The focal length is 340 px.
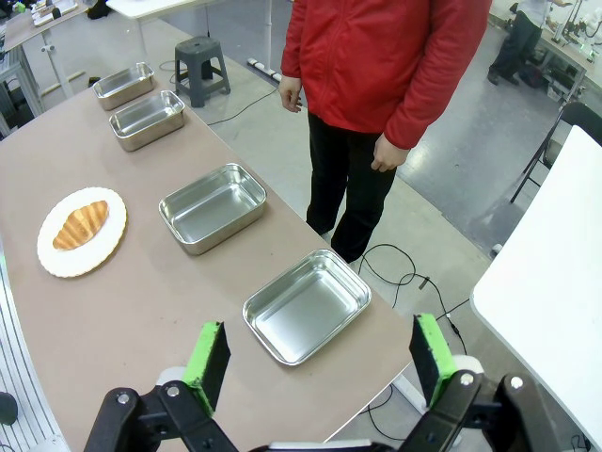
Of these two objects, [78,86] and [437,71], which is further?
[78,86]

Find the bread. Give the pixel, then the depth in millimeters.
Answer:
(81,225), 581 millimeters

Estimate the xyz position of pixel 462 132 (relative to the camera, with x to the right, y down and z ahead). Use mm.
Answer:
(1249, -781, 2367)

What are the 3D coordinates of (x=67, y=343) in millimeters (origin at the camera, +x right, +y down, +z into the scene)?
(-420, 197, 485)

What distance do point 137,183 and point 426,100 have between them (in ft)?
2.20

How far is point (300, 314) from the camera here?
55.7cm

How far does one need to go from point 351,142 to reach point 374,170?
11.9 cm

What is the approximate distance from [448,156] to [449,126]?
384 millimetres

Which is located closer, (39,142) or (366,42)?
(366,42)

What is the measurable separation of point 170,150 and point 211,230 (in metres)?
0.27

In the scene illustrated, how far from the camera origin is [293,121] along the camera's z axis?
2.26 metres

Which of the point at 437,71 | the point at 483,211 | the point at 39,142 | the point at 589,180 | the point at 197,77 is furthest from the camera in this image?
the point at 197,77

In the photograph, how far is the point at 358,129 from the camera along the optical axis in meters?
0.85

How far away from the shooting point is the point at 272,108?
2329 millimetres

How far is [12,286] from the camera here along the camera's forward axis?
20.79 inches

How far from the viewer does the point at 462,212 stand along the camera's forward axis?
1902 millimetres

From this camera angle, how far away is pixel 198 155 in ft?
2.46

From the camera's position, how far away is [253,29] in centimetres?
314.6
